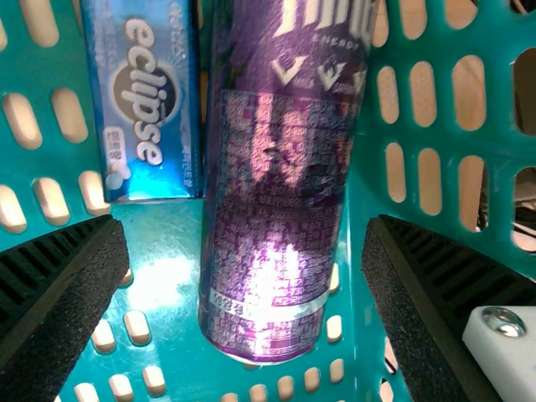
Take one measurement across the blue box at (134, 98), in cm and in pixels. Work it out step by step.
Physical size ~ 3.8 cm
Opposite edges: (93, 102), (198, 94)
Size in pixels = sqrt((198 - 93)**2 + (102 - 94)**2) = 105 px
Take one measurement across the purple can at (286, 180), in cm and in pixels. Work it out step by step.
Physical size ~ 5.1 cm
Opposite edges: (207, 176), (345, 183)
Size in pixels = sqrt((345 - 207)**2 + (183 - 176)**2) = 138 px
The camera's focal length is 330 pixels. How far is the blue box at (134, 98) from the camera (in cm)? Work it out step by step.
Depth = focal length * physical size / size in pixels = 330 * 3.8 / 105 = 11.9 cm
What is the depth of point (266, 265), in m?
0.116
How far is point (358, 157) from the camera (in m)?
0.161
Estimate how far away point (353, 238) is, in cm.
18.4
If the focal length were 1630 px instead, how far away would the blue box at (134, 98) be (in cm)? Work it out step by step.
Depth = focal length * physical size / size in pixels = 1630 * 3.8 / 105 = 59.0 cm
